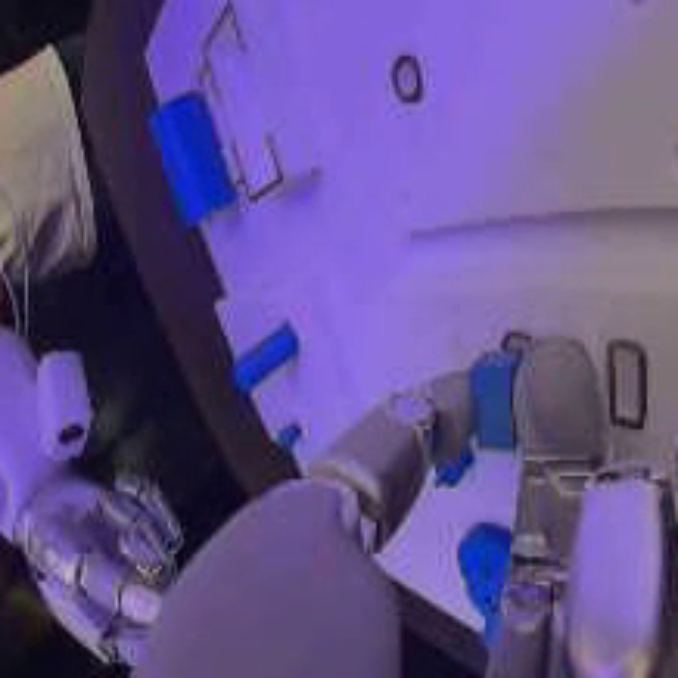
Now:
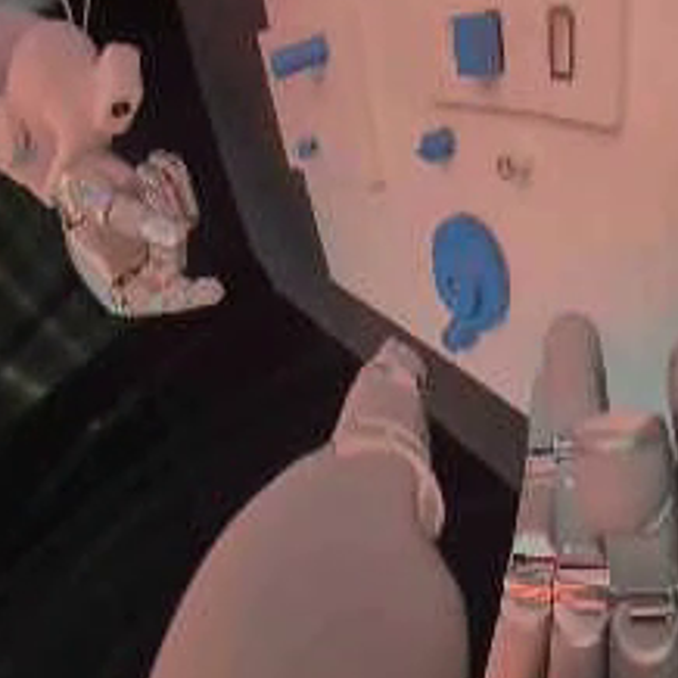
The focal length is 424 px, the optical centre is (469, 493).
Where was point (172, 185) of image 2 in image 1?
[147, 515]
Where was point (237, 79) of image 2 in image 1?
[201, 345]
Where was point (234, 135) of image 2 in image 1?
[207, 396]
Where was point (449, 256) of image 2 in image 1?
[487, 582]
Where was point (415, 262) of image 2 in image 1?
[438, 561]
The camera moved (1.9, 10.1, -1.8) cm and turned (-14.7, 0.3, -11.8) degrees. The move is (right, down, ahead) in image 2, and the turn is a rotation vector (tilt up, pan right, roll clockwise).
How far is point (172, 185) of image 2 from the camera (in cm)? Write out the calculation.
In image 1: (147, 515)
Lens distortion: too large to triangulate
Depth by eye ≈ 24.2 cm
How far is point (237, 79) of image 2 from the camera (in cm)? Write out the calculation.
In image 1: (201, 345)
Lens distortion: too large to triangulate
Depth by eye ≈ 33.6 cm
